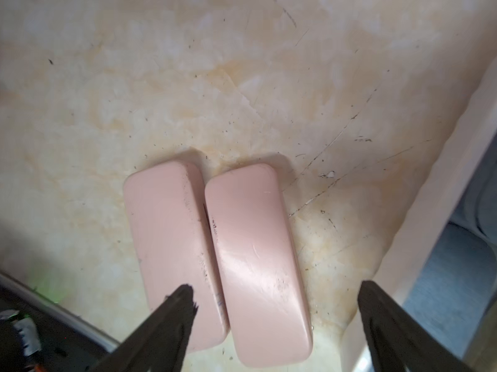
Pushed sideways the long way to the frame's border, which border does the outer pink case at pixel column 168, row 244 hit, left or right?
right
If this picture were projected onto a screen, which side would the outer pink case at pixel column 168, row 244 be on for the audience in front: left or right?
left
